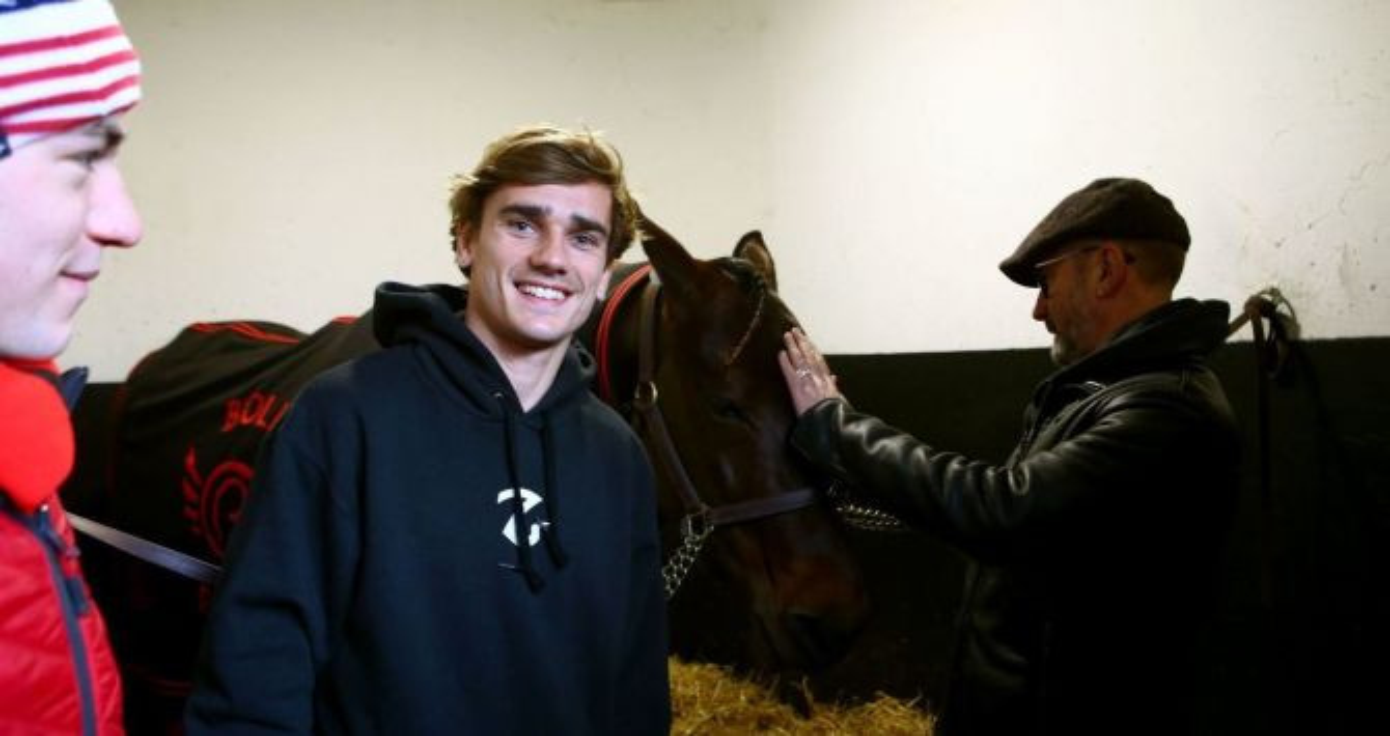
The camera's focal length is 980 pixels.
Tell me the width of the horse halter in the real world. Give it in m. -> 0.27 metres
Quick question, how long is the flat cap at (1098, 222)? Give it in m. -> 0.27 metres
